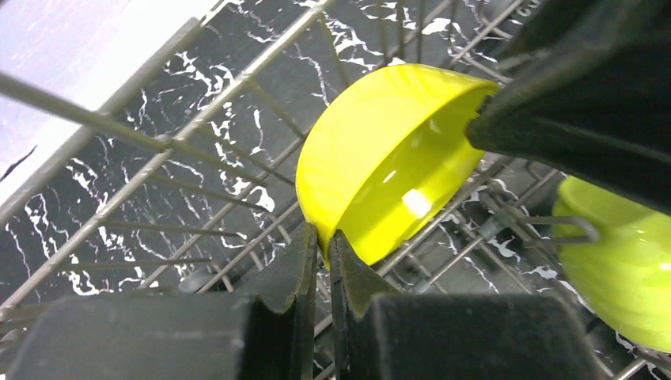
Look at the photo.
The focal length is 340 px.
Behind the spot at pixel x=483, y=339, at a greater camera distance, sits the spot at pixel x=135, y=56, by 320mm.
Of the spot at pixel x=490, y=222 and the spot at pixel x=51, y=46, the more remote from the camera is the spot at pixel x=51, y=46.
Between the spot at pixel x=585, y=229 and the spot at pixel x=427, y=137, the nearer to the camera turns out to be the spot at pixel x=585, y=229.
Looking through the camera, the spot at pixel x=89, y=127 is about 92mm away.
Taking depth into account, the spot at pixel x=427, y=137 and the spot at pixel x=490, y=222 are 76mm apart.
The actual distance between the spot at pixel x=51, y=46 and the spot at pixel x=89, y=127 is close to 294mm.
